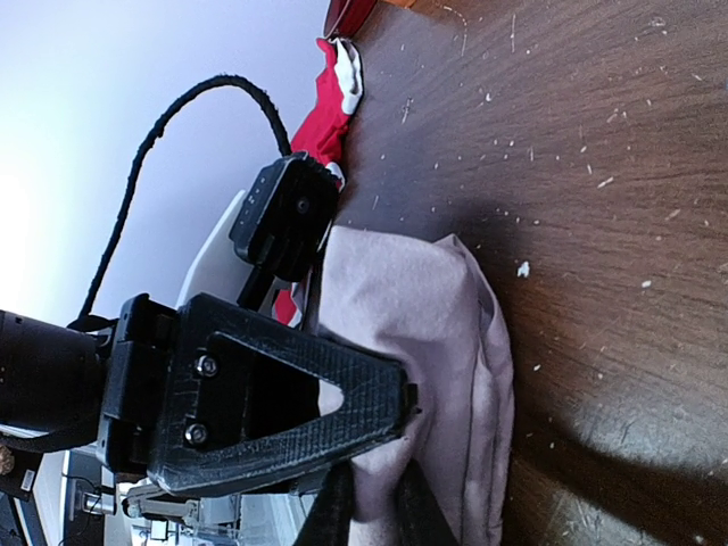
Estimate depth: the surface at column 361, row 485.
Approx. 8.0 centimetres

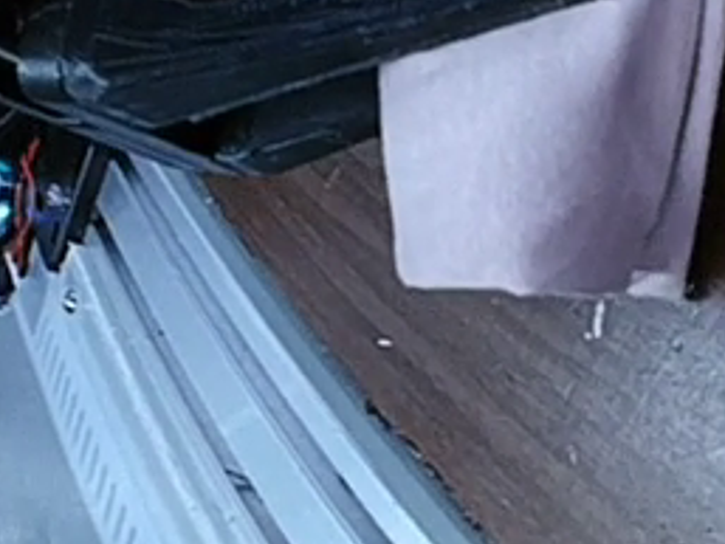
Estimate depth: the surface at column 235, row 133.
Approx. 17.0 centimetres

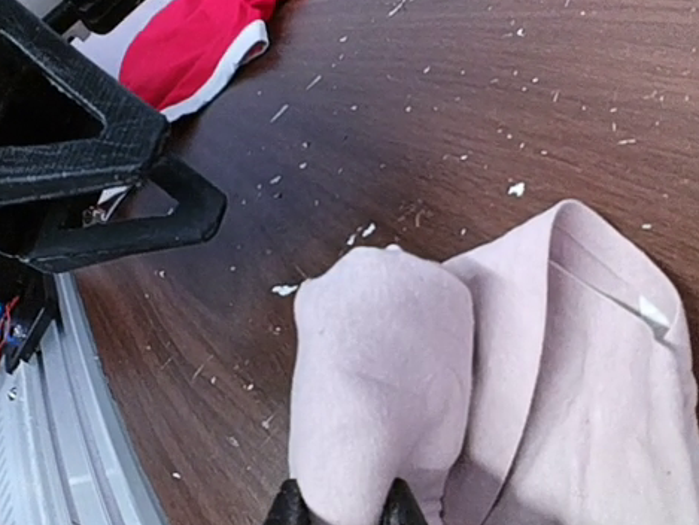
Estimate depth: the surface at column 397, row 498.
Approx. 8.0 centimetres

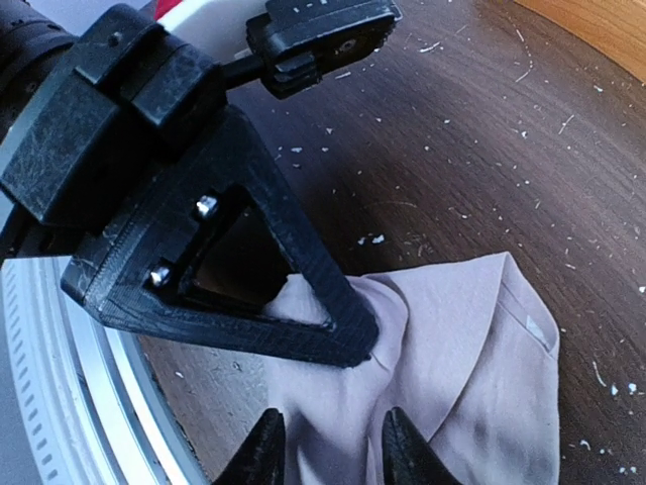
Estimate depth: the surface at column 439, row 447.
Approx. 10.3 centimetres

